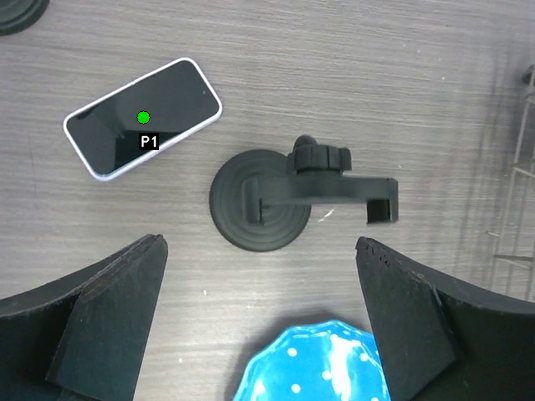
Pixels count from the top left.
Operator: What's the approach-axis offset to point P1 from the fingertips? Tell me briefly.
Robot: 20.3 cm from the fingertips.
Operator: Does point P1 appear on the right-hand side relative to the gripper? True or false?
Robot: False.
